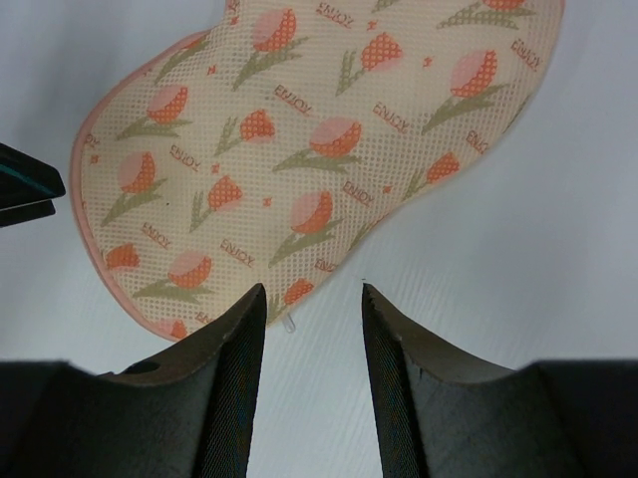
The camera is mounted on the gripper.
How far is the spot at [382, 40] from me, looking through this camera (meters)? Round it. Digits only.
0.23
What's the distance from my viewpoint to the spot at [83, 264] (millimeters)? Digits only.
292
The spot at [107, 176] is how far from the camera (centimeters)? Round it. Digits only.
24
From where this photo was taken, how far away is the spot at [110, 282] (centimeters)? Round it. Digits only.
24
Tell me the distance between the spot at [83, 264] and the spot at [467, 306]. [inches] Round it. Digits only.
11
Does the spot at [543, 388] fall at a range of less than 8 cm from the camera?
Yes.
